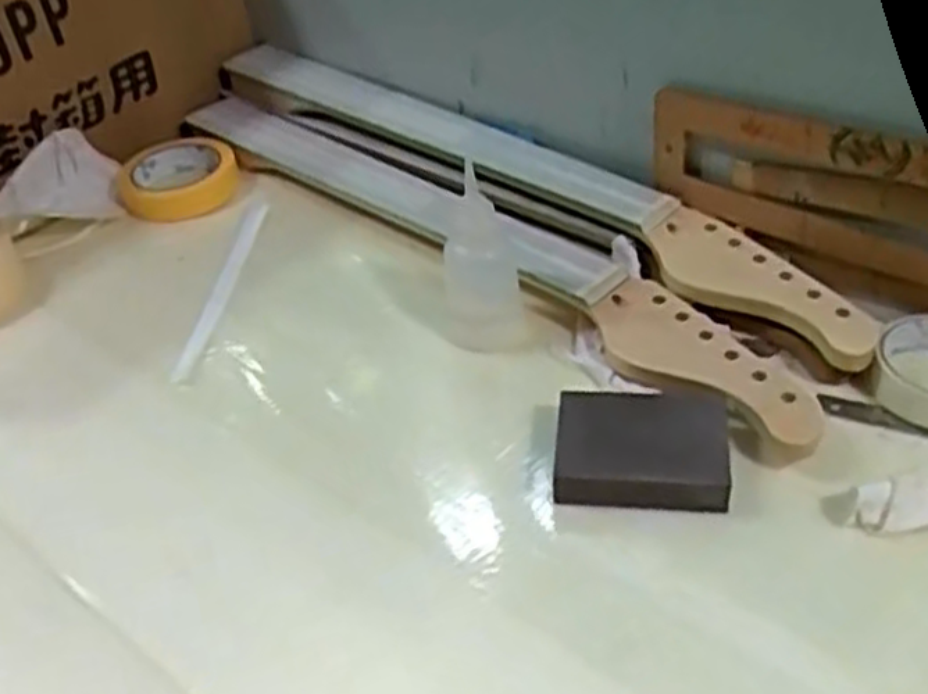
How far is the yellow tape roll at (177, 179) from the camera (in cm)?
86.7
